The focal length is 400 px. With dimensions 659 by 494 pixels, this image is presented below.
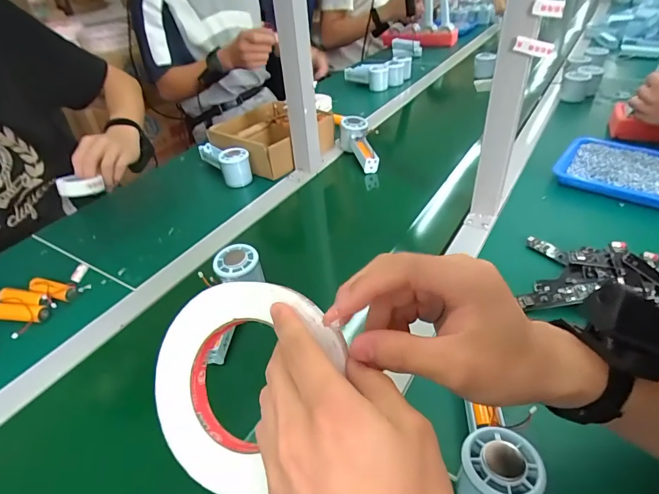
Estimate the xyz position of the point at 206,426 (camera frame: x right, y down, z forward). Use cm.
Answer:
(-7.8, 11.3, 25.2)

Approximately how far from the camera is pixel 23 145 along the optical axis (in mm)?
695

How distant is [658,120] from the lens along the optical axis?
71.3 centimetres

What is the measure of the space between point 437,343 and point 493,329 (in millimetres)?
30

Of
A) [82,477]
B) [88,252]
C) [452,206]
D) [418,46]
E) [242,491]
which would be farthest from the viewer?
[452,206]

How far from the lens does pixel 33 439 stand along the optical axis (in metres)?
0.88

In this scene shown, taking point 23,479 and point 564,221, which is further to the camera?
point 23,479

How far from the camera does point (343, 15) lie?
4.826 feet

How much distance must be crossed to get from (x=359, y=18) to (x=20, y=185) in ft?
4.30

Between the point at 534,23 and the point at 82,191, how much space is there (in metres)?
0.63

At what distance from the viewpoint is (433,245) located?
5.563 ft

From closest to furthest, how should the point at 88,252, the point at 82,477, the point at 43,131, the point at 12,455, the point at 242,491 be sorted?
1. the point at 242,491
2. the point at 88,252
3. the point at 43,131
4. the point at 12,455
5. the point at 82,477

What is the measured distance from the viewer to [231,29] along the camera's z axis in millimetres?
1039

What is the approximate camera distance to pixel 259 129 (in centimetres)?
80.7

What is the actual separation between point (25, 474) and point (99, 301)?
1.987 ft

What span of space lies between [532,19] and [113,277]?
0.65 meters

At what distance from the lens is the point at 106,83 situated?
0.80 metres

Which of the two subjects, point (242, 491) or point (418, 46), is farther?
point (418, 46)

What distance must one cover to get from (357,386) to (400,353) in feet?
0.10

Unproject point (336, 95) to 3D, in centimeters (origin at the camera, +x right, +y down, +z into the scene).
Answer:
(1.8, -41.4, 109.5)

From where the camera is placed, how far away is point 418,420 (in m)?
0.19

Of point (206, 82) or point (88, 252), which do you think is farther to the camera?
point (206, 82)

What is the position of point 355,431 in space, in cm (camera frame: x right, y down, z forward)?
(1.1, 7.9, 17.2)
